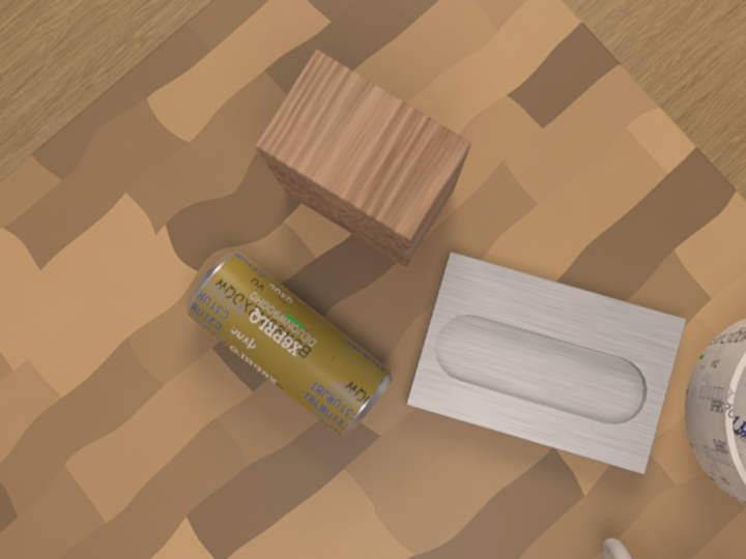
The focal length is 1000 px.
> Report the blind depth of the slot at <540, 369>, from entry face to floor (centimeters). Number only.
1.0
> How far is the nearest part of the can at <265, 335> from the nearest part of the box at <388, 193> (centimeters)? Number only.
5.1
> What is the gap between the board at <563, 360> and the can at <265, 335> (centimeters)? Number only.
1.4
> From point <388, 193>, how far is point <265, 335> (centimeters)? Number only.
14.8
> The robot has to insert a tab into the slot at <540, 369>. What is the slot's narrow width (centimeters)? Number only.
4.4
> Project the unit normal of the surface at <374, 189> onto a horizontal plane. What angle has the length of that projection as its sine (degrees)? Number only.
0
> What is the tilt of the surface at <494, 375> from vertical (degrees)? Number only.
90
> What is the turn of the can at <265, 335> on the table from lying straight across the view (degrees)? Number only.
38
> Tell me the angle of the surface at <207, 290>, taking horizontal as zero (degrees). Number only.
9
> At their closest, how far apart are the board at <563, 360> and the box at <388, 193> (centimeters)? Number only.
1.9
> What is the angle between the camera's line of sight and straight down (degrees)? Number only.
4
